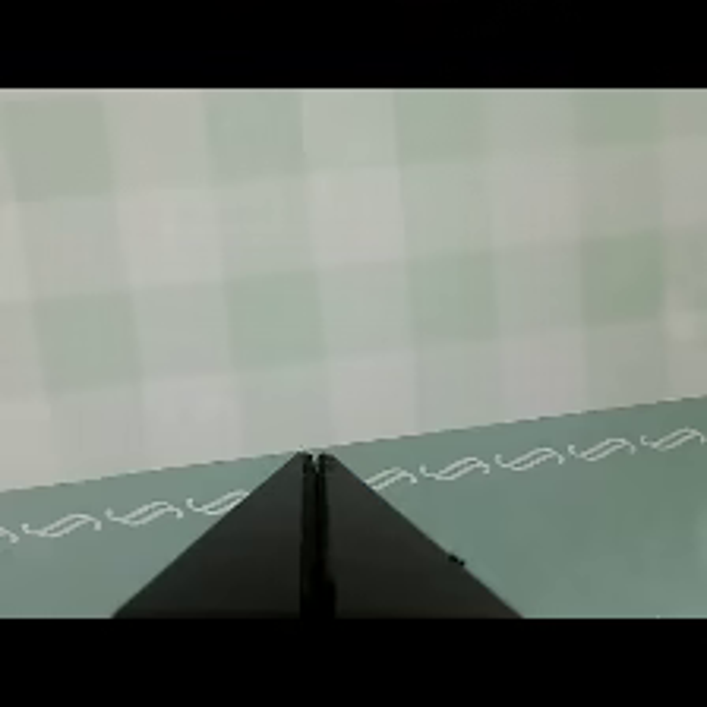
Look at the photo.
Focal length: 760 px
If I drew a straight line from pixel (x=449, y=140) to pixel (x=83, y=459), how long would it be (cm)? 20.7 cm
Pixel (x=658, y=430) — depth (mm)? 351 mm
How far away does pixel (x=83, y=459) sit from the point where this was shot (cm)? 32.4 cm
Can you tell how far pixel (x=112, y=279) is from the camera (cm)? 31.4 cm
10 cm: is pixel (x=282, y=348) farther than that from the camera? yep
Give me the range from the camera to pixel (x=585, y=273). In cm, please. 33.6 cm
